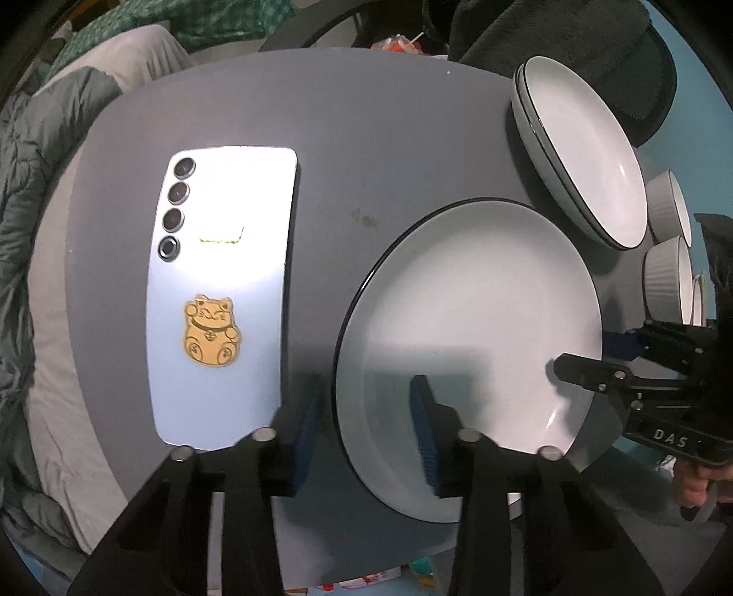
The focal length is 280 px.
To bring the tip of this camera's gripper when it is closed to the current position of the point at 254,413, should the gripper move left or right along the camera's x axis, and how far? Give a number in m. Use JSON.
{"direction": "left", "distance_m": 0.052}

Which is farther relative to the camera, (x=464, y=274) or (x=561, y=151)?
(x=561, y=151)

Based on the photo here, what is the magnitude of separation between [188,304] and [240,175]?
6.7 cm

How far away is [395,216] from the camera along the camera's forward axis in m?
0.140

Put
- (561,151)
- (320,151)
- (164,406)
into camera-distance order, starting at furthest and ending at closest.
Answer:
1. (561,151)
2. (320,151)
3. (164,406)

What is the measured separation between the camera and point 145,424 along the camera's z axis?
0.359ft

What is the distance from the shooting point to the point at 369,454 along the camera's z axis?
0.367 feet

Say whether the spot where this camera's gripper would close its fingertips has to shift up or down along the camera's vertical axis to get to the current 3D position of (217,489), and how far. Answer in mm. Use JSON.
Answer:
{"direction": "down", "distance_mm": 21}

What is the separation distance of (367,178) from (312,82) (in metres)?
0.078

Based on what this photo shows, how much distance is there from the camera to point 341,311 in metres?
0.135

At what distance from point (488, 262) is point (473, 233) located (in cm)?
1.9

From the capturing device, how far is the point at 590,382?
0.115m

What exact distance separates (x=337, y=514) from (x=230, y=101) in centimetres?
25.5

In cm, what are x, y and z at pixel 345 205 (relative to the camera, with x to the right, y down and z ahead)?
(-0.9, -5.2, 13.5)

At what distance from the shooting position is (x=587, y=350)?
0.138 meters

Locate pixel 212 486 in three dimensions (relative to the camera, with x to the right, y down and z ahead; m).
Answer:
(-0.046, 0.054, 0.064)

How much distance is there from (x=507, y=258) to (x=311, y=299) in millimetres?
105

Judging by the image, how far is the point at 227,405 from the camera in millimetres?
118

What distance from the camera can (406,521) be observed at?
145 mm

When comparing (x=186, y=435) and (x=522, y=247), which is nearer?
(x=186, y=435)

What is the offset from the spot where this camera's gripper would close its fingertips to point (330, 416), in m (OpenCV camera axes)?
(-0.017, 0.020, 0.004)

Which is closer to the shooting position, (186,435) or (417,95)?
(186,435)

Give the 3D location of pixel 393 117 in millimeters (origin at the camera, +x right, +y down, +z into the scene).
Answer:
(17, -114, 139)

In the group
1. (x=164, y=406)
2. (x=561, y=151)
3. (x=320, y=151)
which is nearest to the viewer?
(x=164, y=406)

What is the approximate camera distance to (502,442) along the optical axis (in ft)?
0.467

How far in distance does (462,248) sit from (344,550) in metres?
0.201

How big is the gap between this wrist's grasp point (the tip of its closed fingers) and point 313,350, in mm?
28
